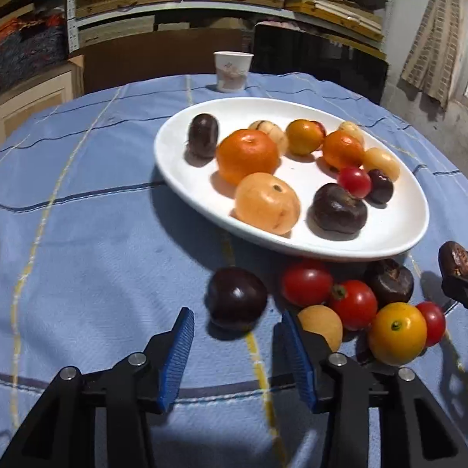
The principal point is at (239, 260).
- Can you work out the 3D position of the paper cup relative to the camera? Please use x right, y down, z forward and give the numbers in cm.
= (-0.9, -33.6, 34.3)
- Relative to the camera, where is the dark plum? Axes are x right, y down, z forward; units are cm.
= (0.0, 1.9, 11.1)
